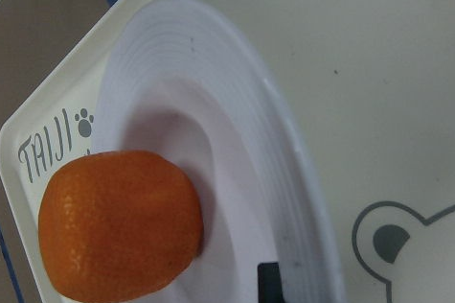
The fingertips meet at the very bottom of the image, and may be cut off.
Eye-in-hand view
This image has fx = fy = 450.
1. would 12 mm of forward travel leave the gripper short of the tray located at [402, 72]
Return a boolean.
True
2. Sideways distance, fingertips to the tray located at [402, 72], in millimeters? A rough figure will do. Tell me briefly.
48 mm right, roughly.
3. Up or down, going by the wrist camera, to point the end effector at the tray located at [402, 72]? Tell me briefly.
Up in the wrist-cam view.
